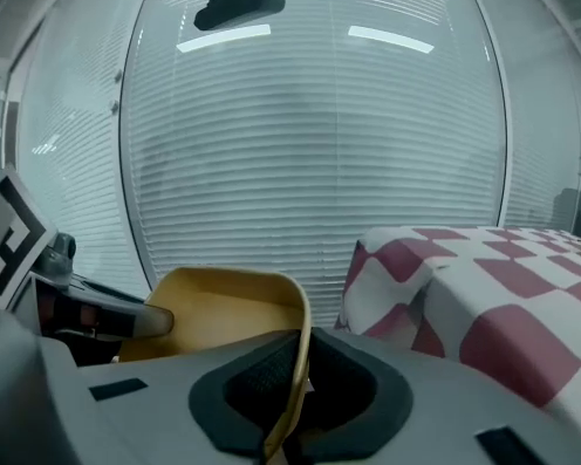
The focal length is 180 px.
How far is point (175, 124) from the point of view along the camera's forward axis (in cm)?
33.0

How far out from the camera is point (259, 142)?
1.129 feet

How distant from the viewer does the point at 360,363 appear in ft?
0.205

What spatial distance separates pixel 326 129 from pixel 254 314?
35.5 cm

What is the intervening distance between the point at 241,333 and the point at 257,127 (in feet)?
1.180

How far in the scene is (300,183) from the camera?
1.222 ft

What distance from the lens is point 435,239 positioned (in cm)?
18.5

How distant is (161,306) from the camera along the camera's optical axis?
0.148m

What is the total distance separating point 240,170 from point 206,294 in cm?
28.2

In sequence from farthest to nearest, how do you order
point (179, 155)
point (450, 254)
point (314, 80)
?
1. point (179, 155)
2. point (314, 80)
3. point (450, 254)

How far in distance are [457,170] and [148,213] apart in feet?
2.640

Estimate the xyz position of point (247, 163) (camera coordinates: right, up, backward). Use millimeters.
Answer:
(-91, 146, -360)

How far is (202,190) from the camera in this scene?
1.249 feet

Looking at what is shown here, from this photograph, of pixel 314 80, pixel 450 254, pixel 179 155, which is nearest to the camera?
pixel 450 254

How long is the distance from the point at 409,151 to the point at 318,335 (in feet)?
1.397

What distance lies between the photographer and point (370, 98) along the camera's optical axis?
302 millimetres

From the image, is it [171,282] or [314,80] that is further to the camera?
[314,80]

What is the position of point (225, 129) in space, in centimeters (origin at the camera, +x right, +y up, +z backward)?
(-13.8, 21.5, -33.5)

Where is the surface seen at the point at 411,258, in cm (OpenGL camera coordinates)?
(12.2, -2.6, -15.4)

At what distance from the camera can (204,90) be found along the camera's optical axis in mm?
306

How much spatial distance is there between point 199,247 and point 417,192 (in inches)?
21.87

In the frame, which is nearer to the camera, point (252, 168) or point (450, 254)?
point (450, 254)

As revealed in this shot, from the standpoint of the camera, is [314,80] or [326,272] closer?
[314,80]
